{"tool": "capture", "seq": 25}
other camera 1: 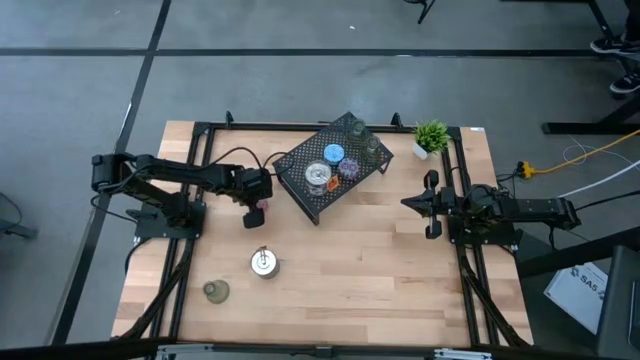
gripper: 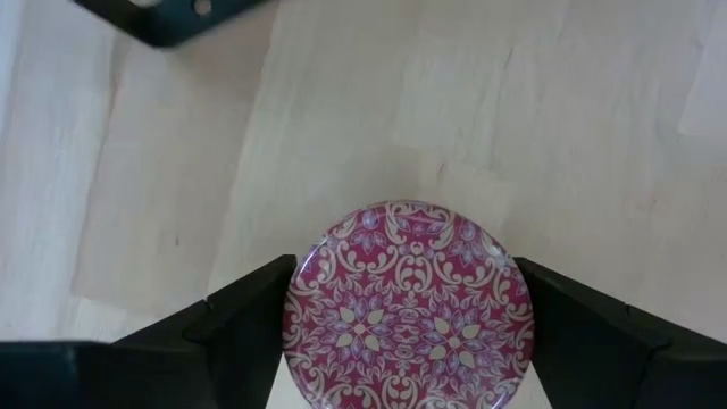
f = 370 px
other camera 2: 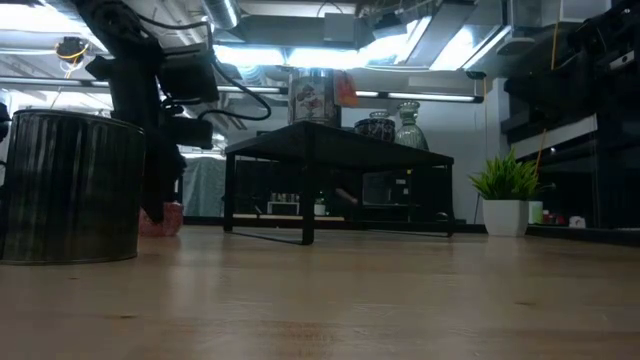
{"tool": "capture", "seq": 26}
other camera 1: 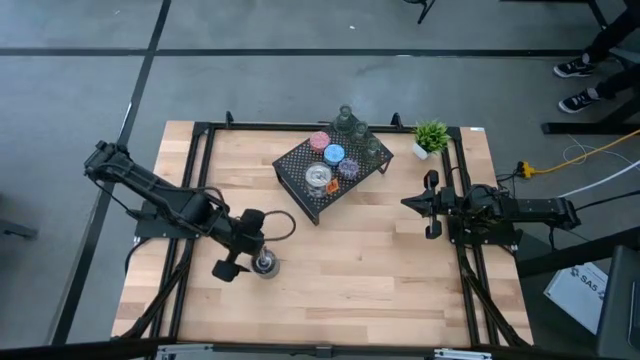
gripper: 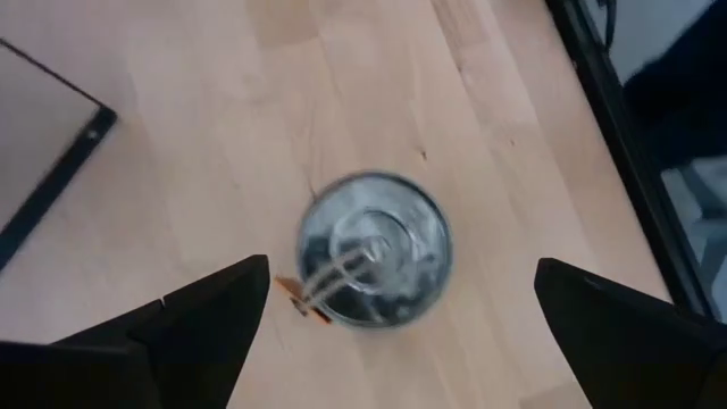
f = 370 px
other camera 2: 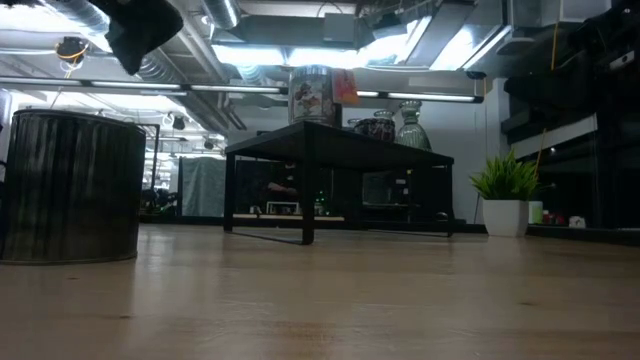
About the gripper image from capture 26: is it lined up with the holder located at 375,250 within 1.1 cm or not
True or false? False
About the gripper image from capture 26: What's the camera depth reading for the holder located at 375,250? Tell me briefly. From the lens, the holder located at 375,250 is about 17.4 cm away.
